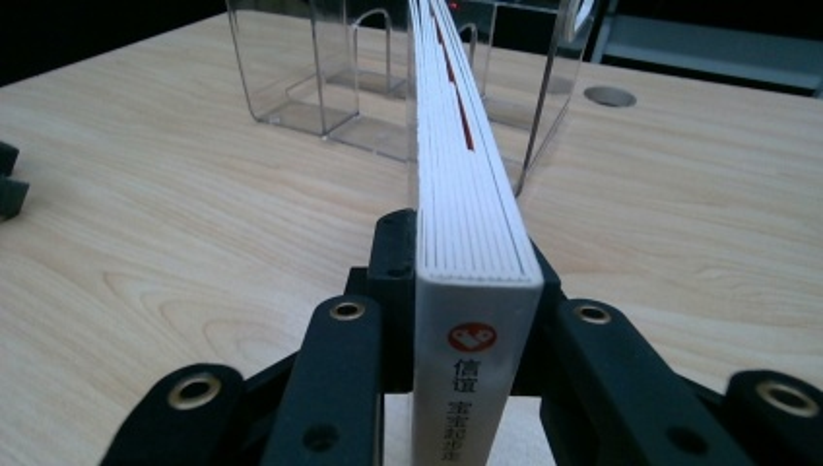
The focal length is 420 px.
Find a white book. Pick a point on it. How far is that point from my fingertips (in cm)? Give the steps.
Where the fingertips would meet: at (444, 257), depth ≈ 11.2 cm
White book: at (478, 266), depth ≈ 6.5 cm
Ahead = object depth - fingertip depth = 6.5 - 11.2 = -4.7 cm
Right of the fingertips ≈ 0.2 cm
Down from the fingertips ≈ -0.1 cm
Distance = √(ahead² + right² + down²) = √((-4.7)² + 0.2² + (-0.1)²) = 4.7 cm
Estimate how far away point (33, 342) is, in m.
0.199
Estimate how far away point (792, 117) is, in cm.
38.1
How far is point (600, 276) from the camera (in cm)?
23.3
